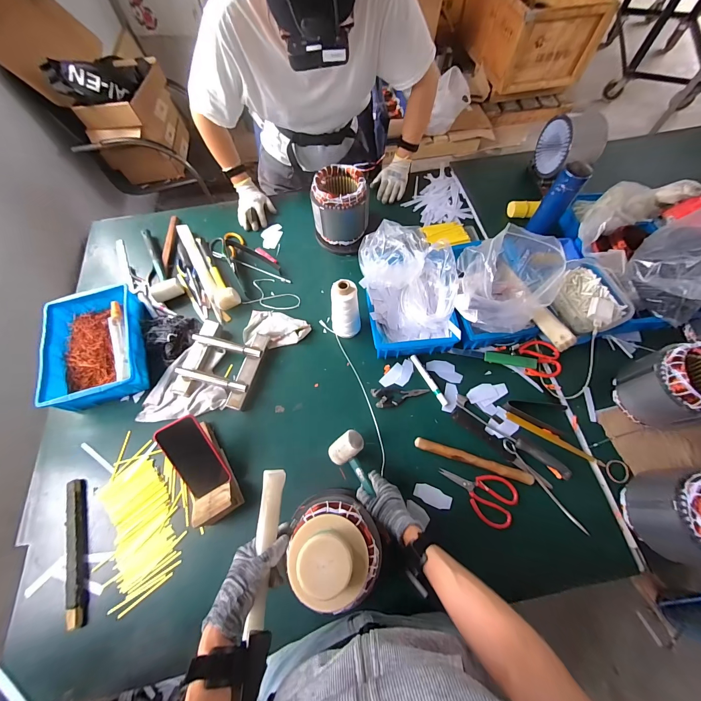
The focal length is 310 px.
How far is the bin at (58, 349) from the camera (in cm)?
75.4
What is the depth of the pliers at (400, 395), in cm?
72.9
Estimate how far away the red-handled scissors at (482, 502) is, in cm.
64.1
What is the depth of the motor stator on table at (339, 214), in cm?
87.4
